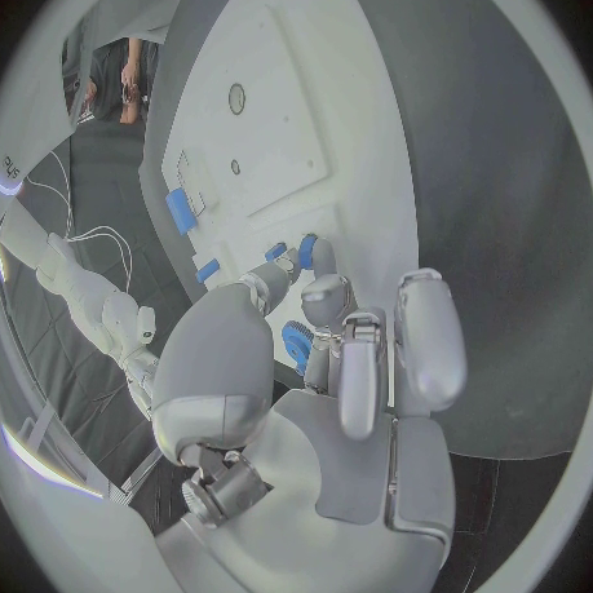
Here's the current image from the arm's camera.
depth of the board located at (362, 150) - 8.8 centimeters
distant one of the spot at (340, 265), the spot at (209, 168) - The spot at (209, 168)
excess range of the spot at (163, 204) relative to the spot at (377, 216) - 26.6 centimeters
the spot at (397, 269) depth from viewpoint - 11.3 centimeters
